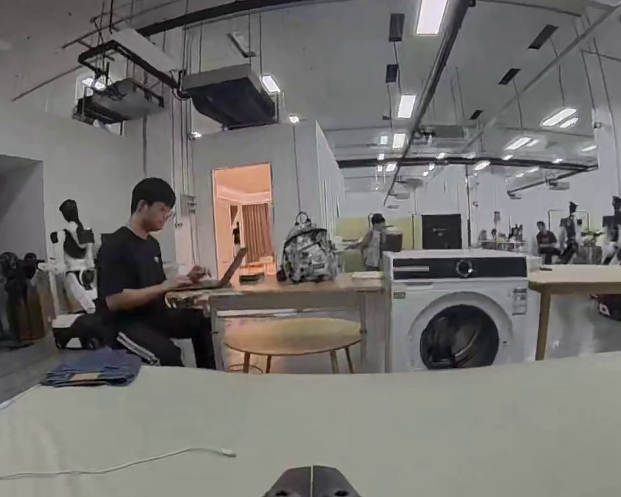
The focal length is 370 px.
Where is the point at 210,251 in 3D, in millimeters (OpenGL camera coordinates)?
(-1833, -27, -6652)

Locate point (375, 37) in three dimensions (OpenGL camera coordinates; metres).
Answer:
(1.290, 4.304, -6.723)

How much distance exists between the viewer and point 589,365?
0.806 m

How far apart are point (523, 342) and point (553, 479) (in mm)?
1104

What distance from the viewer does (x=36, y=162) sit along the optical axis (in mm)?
4045

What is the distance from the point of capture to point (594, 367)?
2.580ft

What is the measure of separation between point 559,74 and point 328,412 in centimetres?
843.6

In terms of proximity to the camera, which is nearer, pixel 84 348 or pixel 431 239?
pixel 84 348

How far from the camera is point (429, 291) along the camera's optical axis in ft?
4.600

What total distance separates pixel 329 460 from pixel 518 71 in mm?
9994

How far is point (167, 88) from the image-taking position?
19.378ft

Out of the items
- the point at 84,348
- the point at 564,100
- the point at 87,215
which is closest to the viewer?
the point at 84,348

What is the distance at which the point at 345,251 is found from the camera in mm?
6510

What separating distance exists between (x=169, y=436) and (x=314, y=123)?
635.6 cm

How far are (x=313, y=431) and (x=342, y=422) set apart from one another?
6.5 centimetres

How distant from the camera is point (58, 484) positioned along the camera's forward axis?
0.404 m

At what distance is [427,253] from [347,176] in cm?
736.8

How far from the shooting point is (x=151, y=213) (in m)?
1.685

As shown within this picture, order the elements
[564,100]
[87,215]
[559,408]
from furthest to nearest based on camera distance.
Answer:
[564,100]
[87,215]
[559,408]

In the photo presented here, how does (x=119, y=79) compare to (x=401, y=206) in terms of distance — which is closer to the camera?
(x=119, y=79)

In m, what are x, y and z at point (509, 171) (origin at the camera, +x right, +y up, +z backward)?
(4.400, 1.845, -7.483)

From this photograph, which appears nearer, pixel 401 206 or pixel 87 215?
pixel 87 215

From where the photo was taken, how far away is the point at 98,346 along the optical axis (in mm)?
3179
